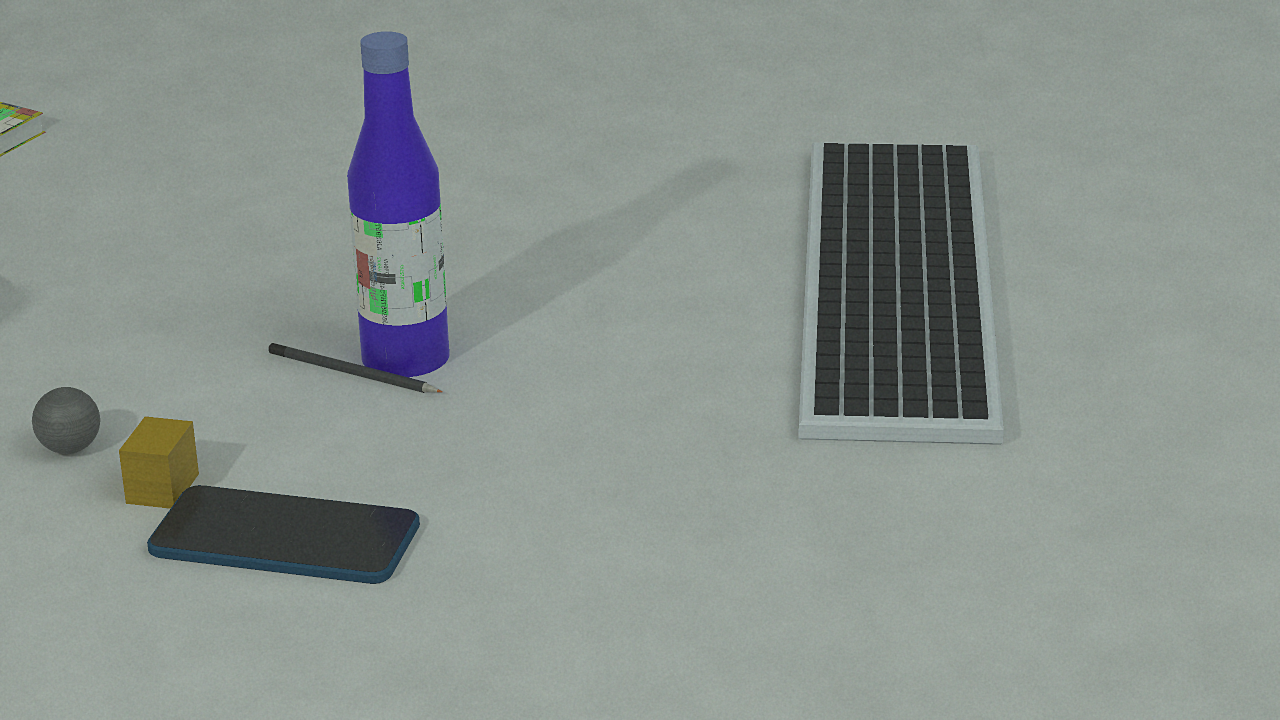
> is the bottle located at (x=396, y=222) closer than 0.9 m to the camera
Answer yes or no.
no
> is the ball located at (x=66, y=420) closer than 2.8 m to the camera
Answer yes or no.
yes
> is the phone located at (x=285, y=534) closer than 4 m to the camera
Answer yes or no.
yes
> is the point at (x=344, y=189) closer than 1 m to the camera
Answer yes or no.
no
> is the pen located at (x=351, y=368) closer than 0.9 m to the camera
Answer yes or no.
no
